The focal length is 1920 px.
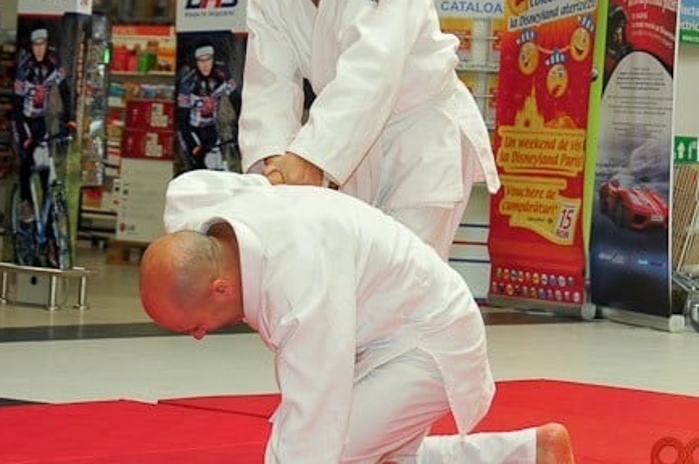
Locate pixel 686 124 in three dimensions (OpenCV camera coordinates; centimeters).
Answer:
(196, -62, 1116)

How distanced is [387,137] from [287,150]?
1.12ft

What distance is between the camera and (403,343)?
366 cm

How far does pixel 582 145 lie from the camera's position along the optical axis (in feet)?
33.0

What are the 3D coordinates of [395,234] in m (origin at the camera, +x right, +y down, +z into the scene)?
(0.09, 0.00, 3.63)

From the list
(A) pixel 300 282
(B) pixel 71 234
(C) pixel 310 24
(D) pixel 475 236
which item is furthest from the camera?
(D) pixel 475 236

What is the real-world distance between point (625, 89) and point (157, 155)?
4.07 metres

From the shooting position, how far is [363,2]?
4245 millimetres

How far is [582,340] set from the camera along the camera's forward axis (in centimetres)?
889

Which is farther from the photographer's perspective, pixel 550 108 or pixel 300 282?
pixel 550 108

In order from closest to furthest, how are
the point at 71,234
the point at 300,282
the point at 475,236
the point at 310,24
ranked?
the point at 300,282
the point at 310,24
the point at 71,234
the point at 475,236

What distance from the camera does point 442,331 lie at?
145 inches

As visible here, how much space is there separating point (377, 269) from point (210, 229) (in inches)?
12.5

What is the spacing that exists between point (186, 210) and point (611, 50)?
263 inches

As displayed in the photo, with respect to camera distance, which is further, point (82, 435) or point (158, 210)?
point (158, 210)

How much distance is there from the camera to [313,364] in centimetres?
337

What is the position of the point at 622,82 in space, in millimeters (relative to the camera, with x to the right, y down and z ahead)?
(1405, -766, 9884)

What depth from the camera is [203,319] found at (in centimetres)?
340

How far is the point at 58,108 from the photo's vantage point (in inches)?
358

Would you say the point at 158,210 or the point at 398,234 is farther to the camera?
the point at 158,210

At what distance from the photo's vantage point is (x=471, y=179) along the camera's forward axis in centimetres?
459

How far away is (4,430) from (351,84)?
4.78ft

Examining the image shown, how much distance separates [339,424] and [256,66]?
4.41ft
